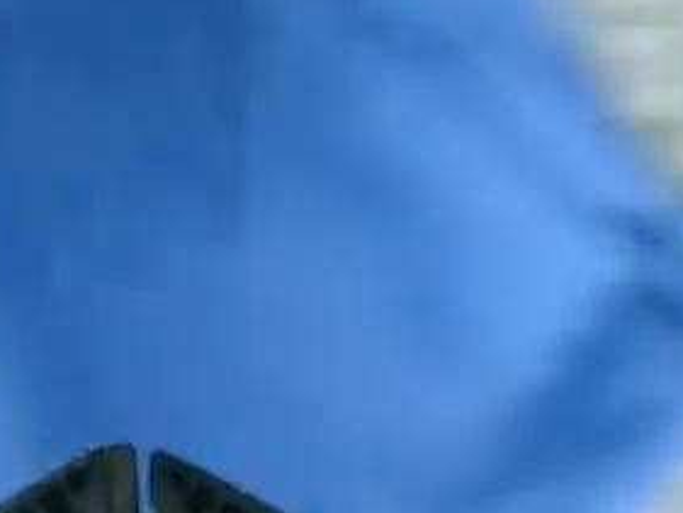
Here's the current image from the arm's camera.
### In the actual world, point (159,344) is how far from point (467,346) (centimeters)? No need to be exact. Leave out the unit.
5

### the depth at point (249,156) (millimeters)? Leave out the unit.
183

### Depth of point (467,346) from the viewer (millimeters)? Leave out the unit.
191

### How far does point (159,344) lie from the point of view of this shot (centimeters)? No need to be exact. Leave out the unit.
19

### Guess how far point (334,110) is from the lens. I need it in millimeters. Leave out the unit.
183

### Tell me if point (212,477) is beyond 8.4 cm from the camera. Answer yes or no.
Yes

